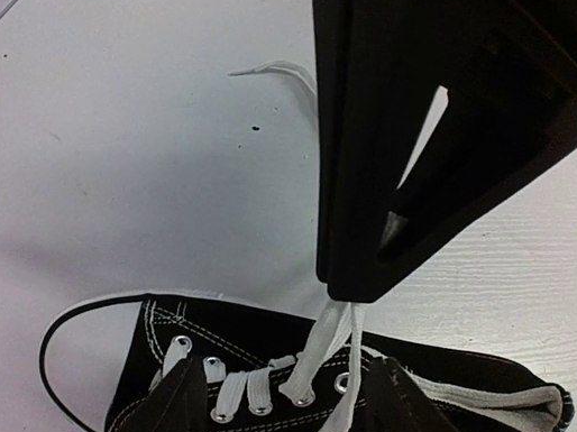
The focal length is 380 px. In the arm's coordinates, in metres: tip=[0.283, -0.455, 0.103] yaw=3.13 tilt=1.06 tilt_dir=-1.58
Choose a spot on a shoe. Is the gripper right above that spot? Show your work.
Shoe: pixel (486, 397)
Going straight down, the gripper lands at: (294, 385)
Error right in the picture ≈ 0.079 m
Error up in the picture ≈ -0.012 m
Picture right, in the arm's axes = (cos(yaw), sin(yaw)) = (cos(3.13), sin(3.13)) = (-1.000, 0.012)
Picture up, in the arm's axes = (-sin(yaw), cos(yaw)) = (-0.012, -1.000)
Move = error right · picture right + error up · picture up = 0.079 · (-1.000, 0.012) + (-0.012) · (-0.012, -1.000) = (-0.079, 0.013) m
New position = tip + move = (0.283, -0.455) + (-0.079, 0.013) = (0.204, -0.442) m
Length of the move = √((-0.079)² + 0.013²) = 0.080 m
Lined up (within 0.02 m)? 0.080 ≥ 0.02, so no
